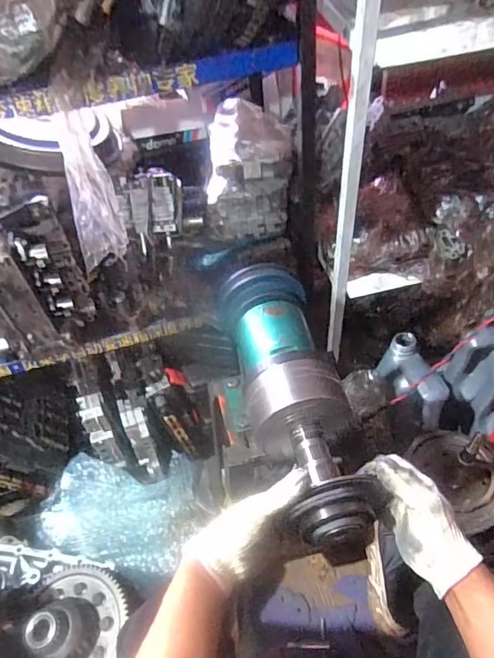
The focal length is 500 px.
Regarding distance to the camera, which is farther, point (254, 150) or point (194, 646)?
point (254, 150)

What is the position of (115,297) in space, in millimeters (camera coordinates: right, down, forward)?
(-220, -43, 905)

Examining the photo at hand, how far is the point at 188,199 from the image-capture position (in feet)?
2.917

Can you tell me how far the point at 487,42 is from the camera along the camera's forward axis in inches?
26.54

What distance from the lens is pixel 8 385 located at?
1.134m

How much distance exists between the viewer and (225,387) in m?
0.754

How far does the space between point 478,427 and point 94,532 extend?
822 mm

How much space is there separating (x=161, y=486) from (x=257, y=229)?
0.576m

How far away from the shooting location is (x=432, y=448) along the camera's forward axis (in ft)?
2.919

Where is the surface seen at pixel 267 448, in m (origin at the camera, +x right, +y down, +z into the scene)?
(0.025, 0.144, 0.577)

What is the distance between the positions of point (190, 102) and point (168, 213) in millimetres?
248

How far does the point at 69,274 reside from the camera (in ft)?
2.859

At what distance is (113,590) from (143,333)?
444 mm

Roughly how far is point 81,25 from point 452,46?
428 millimetres

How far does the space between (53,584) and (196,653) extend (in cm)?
54.4

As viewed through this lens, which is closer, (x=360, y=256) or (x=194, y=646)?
(x=194, y=646)

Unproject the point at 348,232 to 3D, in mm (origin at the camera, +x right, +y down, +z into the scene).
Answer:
(166, -146, 847)

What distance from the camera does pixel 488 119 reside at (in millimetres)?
1040

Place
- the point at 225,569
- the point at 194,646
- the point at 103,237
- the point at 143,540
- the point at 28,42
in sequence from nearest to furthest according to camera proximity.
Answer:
the point at 194,646
the point at 225,569
the point at 28,42
the point at 103,237
the point at 143,540

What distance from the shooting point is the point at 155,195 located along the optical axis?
880 mm

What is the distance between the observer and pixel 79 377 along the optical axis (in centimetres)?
103.8

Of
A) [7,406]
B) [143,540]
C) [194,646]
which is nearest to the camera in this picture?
[194,646]

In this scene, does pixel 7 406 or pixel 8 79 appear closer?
pixel 8 79
